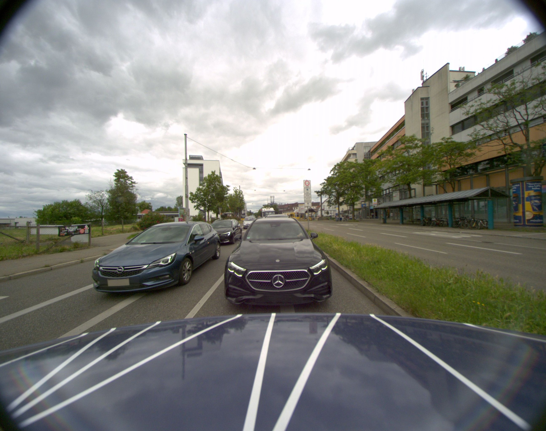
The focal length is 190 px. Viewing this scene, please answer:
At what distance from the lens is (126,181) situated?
171ft

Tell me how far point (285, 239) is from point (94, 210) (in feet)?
186

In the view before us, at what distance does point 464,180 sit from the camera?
27.2m

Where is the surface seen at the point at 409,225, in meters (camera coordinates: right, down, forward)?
(17.07, 1.04, 24.10)

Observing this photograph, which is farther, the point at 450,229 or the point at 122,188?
the point at 122,188

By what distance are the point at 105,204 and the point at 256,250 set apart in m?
55.8

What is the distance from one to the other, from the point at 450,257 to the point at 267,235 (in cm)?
758

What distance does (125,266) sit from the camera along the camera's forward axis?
3.77 m

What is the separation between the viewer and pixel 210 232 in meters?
6.93

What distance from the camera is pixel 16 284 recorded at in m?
5.35

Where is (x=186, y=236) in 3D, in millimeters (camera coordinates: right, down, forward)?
(-2608, 570, 5681)

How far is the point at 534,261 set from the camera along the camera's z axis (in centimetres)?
702

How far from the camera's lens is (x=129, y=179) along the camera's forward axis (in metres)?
52.5

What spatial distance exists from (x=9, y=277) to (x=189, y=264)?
5.83m

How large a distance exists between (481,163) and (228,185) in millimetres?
37525

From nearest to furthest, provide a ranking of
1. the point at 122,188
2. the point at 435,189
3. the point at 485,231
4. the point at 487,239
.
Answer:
the point at 487,239, the point at 485,231, the point at 435,189, the point at 122,188

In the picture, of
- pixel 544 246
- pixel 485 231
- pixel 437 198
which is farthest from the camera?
pixel 437 198

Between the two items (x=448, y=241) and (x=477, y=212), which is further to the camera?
(x=477, y=212)

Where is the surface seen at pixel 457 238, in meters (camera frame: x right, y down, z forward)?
(13.13, 1.53, 13.73)

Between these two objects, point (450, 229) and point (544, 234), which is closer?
point (544, 234)

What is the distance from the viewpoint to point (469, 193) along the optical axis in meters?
17.5

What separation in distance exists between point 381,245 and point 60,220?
178ft

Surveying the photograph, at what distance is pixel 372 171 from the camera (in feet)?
120
